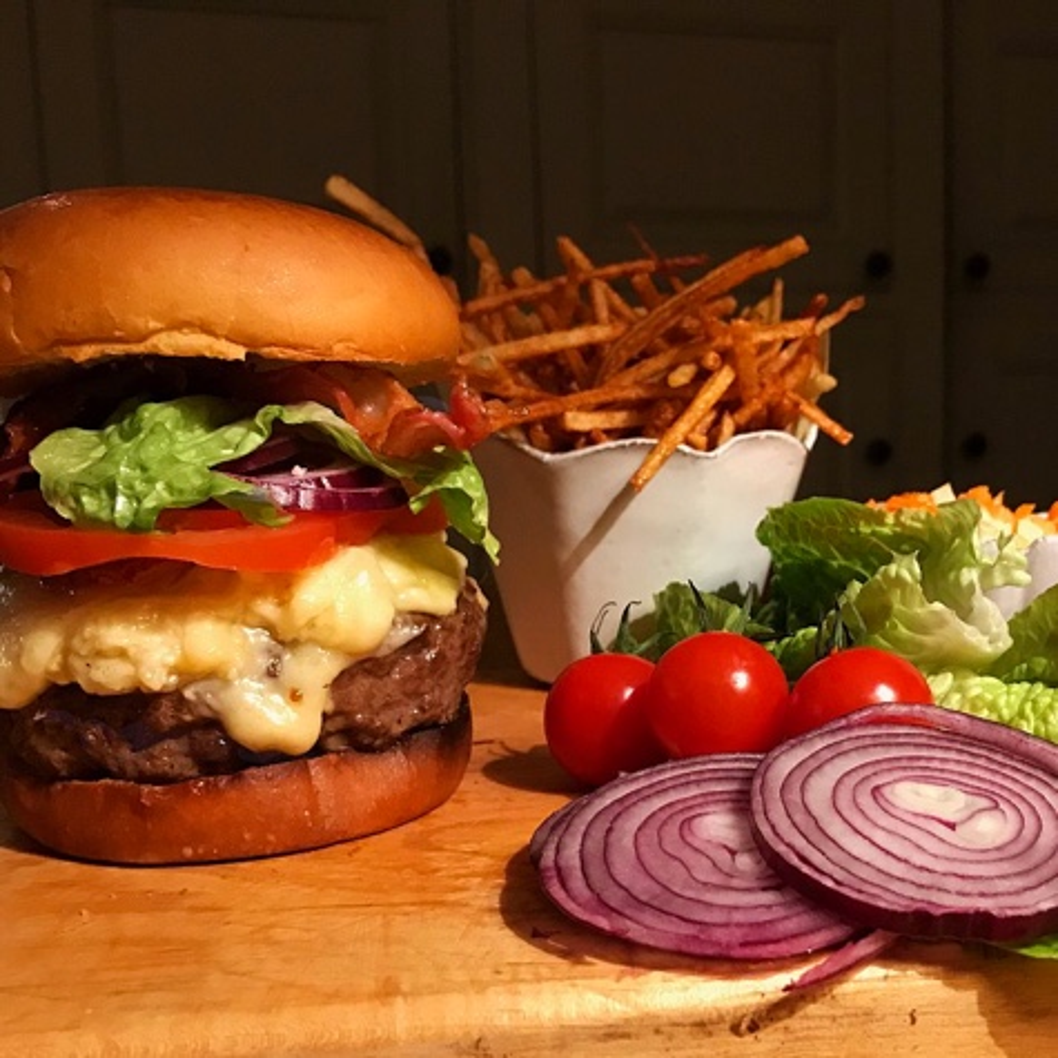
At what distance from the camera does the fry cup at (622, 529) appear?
About 21.5in

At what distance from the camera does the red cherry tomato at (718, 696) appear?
About 18.0in

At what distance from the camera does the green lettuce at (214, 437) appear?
About 17.0in

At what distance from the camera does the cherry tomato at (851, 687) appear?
About 17.8in

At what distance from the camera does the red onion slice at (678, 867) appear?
About 15.8in

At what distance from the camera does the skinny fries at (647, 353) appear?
About 21.8in

